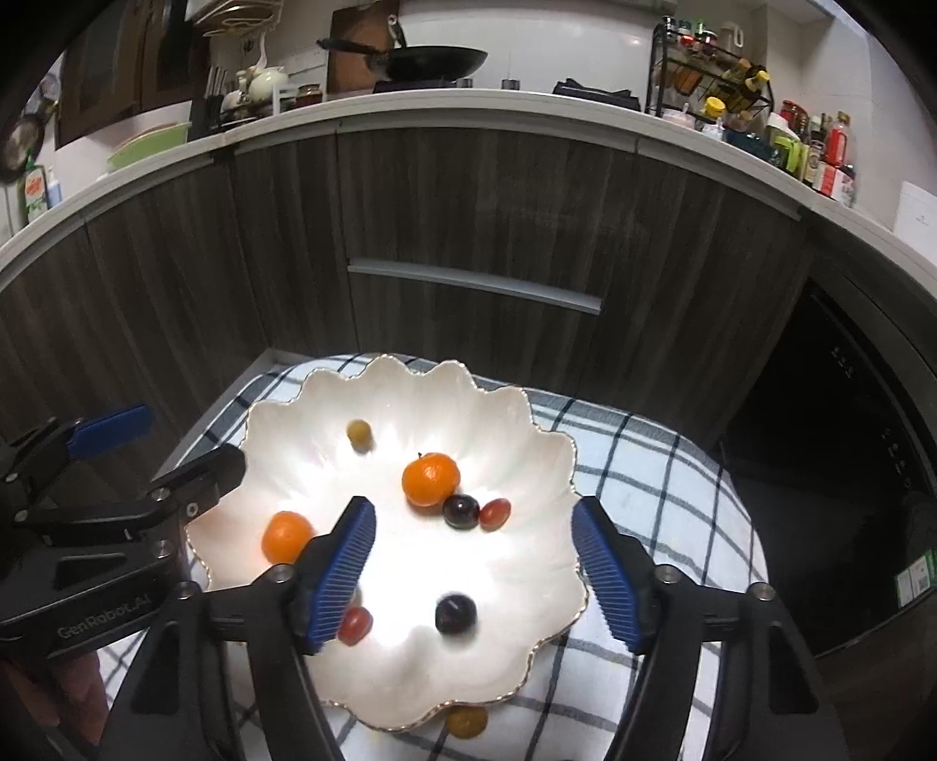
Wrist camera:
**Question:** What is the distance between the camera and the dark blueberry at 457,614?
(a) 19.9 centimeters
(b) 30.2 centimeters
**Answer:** (a) 19.9 centimeters

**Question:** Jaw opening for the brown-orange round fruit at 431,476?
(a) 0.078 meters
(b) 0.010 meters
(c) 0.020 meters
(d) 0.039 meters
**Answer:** (d) 0.039 meters

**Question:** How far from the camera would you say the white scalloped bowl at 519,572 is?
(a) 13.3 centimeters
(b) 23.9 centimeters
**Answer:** (b) 23.9 centimeters

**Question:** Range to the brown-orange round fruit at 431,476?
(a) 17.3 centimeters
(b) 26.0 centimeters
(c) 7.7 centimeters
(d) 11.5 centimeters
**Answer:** (b) 26.0 centimeters

